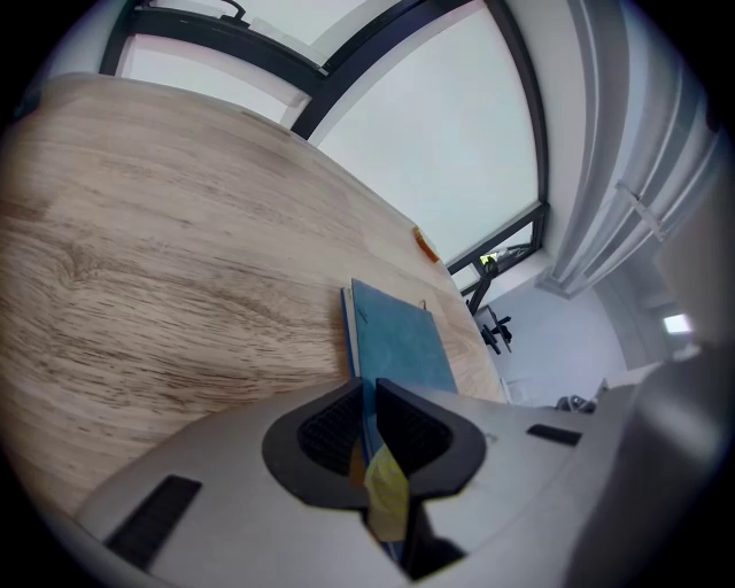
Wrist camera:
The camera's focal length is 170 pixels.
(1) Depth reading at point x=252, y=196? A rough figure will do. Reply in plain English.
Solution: Point x=252, y=196 is at a depth of 13 cm.
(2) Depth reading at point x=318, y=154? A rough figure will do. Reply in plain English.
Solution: Point x=318, y=154 is at a depth of 33 cm.
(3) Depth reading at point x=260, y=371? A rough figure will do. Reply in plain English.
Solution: Point x=260, y=371 is at a depth of 7 cm.
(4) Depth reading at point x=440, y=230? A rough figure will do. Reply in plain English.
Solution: Point x=440, y=230 is at a depth of 123 cm.
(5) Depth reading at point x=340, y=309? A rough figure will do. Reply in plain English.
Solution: Point x=340, y=309 is at a depth of 14 cm.
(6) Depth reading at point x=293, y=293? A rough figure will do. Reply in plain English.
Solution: Point x=293, y=293 is at a depth of 11 cm.
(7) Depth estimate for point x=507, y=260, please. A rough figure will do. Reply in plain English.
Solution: Point x=507, y=260 sits 191 cm from the camera.
